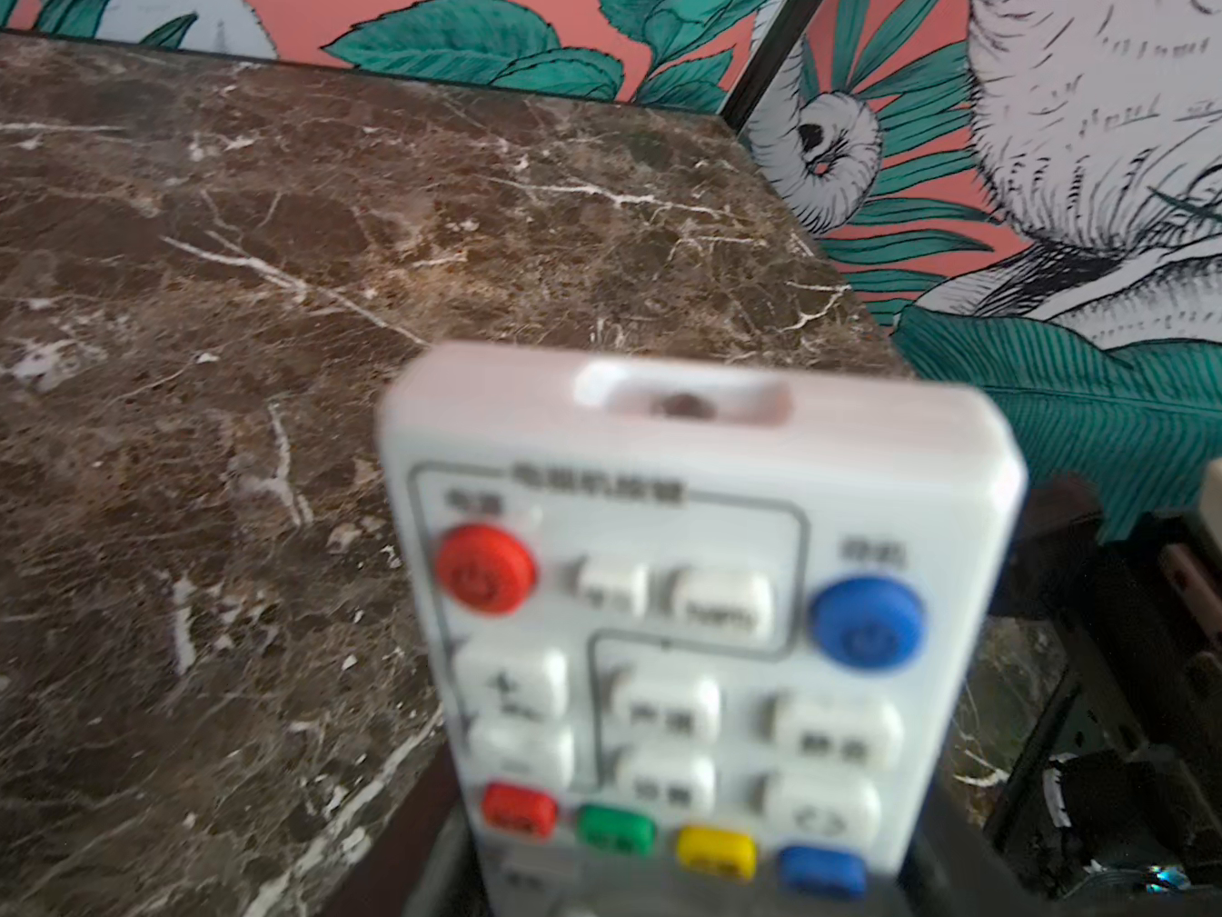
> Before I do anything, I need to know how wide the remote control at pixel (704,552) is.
The remote control at pixel (704,552): about 5 cm.
